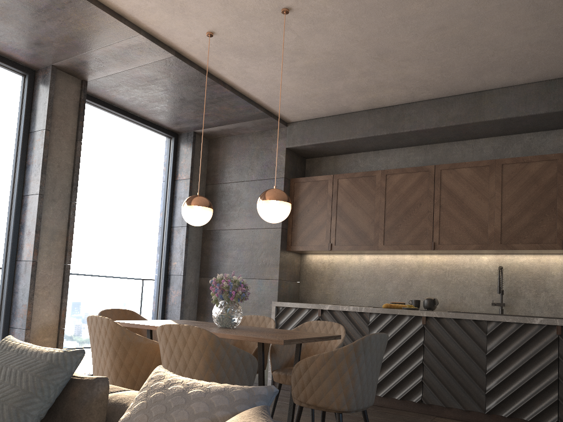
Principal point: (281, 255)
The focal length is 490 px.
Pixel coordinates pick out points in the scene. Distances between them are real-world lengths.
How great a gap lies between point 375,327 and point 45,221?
3274 mm

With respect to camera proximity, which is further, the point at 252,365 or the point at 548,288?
the point at 548,288

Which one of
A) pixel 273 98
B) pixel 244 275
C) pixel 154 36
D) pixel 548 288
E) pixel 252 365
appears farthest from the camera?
pixel 244 275

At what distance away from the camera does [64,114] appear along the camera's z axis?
15.0 feet

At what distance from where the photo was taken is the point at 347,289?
563 centimetres

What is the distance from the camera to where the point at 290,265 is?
578cm

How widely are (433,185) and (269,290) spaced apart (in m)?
2.13

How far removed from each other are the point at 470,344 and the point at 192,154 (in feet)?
12.7

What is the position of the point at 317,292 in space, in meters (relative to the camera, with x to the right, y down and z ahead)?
(0.43, 0.45, 5.83)

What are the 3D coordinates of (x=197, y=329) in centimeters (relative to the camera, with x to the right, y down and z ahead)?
(-44, 39, 252)

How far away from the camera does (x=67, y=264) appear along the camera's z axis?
462 cm

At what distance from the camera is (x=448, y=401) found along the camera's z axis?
14.4 ft

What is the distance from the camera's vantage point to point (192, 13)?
3.58 meters

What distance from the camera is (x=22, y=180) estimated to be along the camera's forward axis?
447 cm

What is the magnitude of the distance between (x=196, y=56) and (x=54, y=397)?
3.37 m

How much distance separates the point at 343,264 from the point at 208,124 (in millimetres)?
2313

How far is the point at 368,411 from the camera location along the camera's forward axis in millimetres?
4498

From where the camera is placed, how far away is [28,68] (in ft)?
14.8

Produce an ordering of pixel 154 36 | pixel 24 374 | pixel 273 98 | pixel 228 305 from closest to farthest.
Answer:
pixel 24 374 < pixel 228 305 < pixel 154 36 < pixel 273 98

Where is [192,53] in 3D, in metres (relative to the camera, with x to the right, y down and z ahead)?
(-0.77, -1.74, 4.19)

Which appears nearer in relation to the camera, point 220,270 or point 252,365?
point 252,365

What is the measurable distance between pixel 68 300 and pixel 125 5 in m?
2.85
